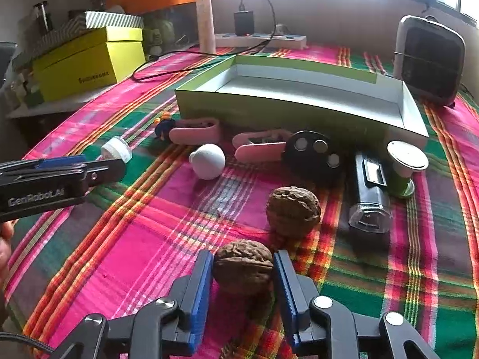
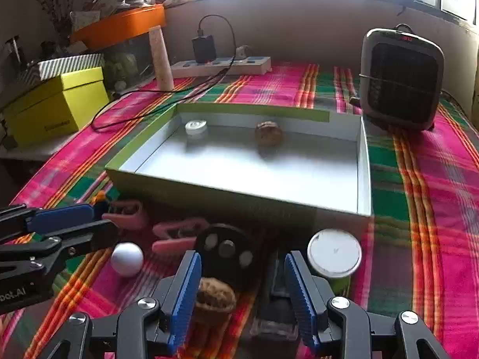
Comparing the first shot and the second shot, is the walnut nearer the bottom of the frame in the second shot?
no
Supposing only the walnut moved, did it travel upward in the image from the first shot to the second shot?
yes
